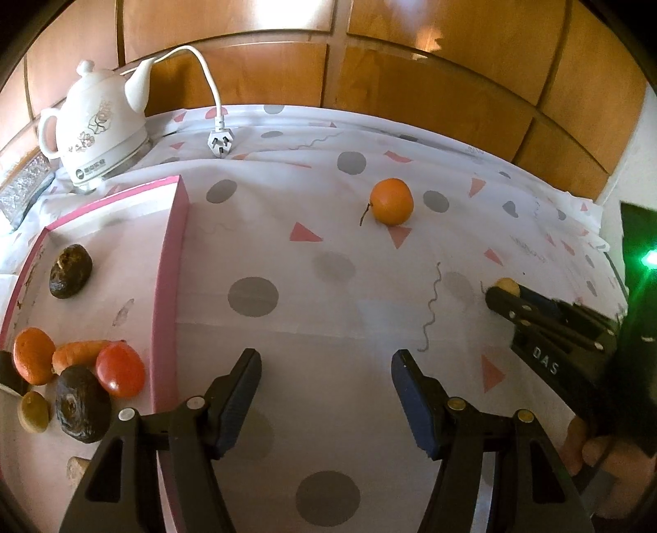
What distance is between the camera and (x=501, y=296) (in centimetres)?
15.6

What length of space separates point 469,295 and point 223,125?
1.035 feet

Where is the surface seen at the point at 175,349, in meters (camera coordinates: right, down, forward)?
(-0.084, 0.036, 0.120)

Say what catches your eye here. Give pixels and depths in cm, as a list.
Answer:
- pink tray (166, 287): 12.3 cm

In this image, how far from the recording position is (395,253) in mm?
192

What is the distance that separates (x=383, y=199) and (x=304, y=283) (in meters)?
0.096

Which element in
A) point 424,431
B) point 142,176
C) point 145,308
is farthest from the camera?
point 142,176

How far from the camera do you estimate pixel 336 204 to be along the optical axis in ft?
0.704

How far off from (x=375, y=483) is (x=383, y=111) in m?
0.452

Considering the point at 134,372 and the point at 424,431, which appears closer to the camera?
the point at 424,431

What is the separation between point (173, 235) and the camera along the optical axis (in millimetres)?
143

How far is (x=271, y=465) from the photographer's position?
9.5cm

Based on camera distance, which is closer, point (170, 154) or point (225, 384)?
point (225, 384)

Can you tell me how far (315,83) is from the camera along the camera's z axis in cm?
29.6

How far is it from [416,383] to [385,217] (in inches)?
5.87

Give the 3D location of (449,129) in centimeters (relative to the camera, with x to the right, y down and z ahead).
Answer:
(21.5, -27.2, 33.9)

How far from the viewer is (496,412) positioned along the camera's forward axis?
0.397 ft

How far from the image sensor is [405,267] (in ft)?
0.607
